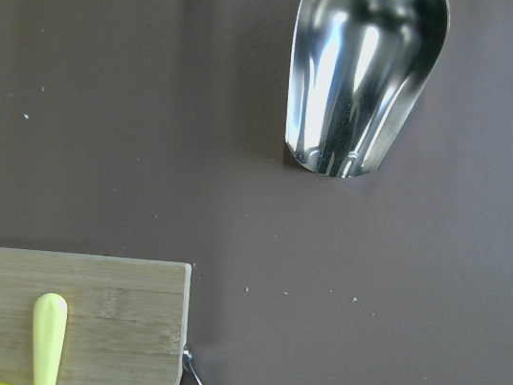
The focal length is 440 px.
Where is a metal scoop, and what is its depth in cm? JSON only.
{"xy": [366, 52], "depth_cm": 29.9}
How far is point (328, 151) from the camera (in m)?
0.312
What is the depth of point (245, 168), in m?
0.326
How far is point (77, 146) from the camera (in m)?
0.325
